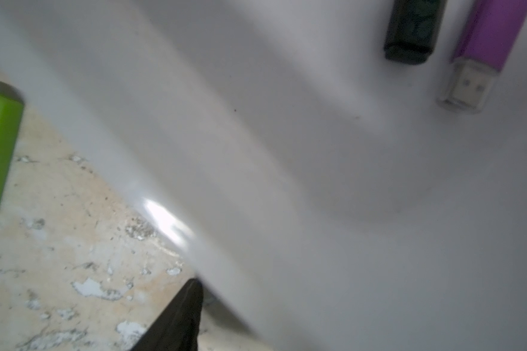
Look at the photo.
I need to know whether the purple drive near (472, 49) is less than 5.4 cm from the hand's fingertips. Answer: no
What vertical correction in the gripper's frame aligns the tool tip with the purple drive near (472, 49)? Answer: 9.4 cm up
